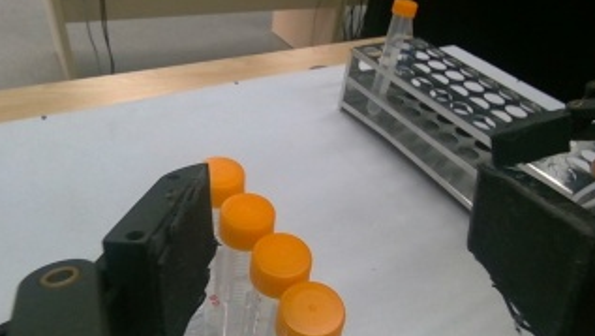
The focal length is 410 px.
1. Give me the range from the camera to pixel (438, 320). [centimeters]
26.3
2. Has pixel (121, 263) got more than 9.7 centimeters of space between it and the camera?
no
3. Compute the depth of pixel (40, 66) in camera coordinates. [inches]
72.7
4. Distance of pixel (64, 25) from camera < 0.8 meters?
no
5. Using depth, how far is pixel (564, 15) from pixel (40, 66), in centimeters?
201.3
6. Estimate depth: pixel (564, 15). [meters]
1.063
